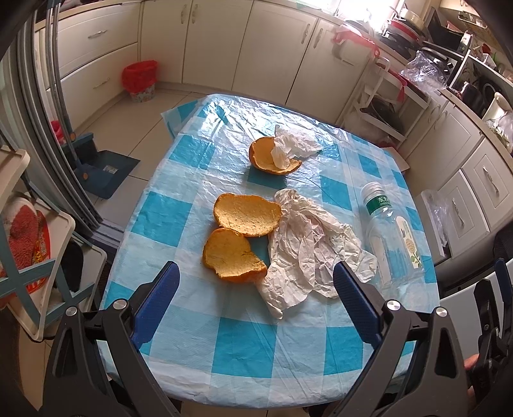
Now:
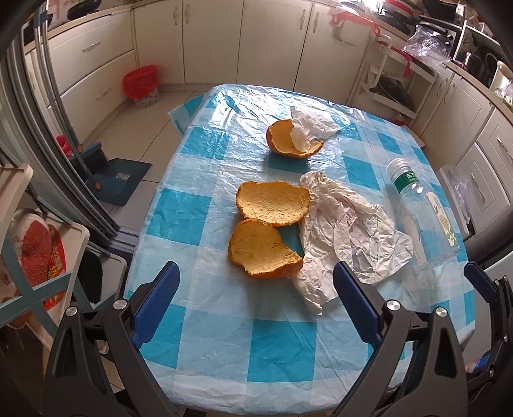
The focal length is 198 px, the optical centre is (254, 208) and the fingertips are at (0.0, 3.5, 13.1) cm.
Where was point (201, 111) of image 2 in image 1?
[192, 119]
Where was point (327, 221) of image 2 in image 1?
[295, 236]
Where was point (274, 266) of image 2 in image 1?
[241, 271]
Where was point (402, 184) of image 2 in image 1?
[373, 207]
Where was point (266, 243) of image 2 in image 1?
[237, 250]
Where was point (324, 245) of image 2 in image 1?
[289, 257]
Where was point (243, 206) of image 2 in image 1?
[220, 215]
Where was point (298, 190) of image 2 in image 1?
[272, 205]
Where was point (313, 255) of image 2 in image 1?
[278, 265]
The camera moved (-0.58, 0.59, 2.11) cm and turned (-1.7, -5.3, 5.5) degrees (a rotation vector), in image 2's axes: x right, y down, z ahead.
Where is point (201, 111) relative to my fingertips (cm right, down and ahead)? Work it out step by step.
In image 1: (192, 119)
Lens distortion: too large to triangulate
Depth by eye ≈ 28.3 cm
Right of the camera ≈ -8.5 cm
Down from the camera ≈ -15.7 cm
Offset = (right, down, depth) - fingertips = (-8.5, -15.7, 28.3) - (0.0, 3.5, 13.1) = (-8.5, -19.2, 15.2) cm
If I closed now, would that point be between the fingertips? no
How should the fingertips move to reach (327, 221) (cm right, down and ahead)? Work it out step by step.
In image 1: (295, 236)
Lens distortion: too large to triangulate
Depth by eye ≈ 18.8 cm
Right of the camera ≈ 7.2 cm
Down from the camera ≈ 1.3 cm
Offset = (right, down, depth) - fingertips = (7.2, 1.3, 18.8) - (0.0, 3.5, 13.1) = (7.2, -2.2, 5.7) cm
If I closed now, would that point be between the fingertips? no
